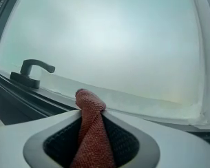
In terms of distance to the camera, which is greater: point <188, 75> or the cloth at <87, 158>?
point <188, 75>

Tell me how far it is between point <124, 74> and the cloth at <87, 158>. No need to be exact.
6 inches

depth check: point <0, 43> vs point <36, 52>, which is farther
point <0, 43>

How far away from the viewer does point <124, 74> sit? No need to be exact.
8 inches

